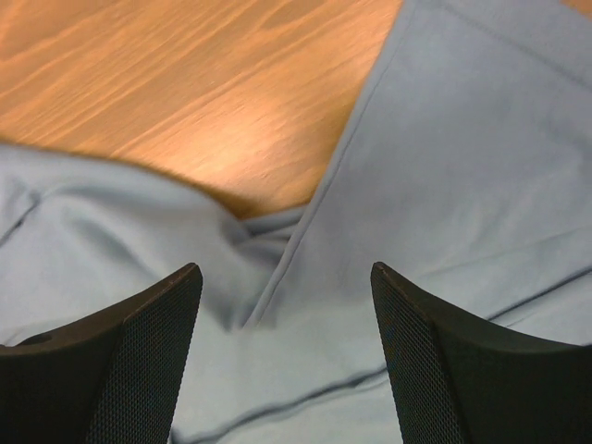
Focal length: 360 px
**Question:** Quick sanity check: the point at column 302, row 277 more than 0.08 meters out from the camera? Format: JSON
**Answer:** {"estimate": true}

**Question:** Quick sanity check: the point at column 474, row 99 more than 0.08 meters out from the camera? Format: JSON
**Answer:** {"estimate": true}

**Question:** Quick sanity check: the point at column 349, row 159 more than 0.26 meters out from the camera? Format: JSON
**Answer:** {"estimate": false}

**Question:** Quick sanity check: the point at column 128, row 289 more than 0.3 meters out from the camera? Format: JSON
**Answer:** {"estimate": false}

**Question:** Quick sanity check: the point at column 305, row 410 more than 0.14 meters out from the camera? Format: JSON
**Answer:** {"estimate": true}

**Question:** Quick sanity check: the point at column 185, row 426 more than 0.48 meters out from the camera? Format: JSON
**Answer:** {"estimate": false}

